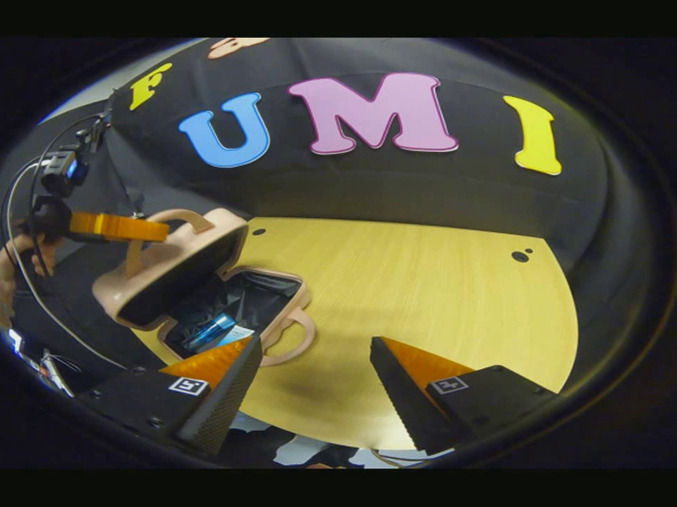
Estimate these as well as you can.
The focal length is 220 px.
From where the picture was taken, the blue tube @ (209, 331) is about 13.6 inches away.
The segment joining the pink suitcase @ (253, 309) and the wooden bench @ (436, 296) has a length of 15.4 inches.
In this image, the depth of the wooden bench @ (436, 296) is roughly 15.7 inches.
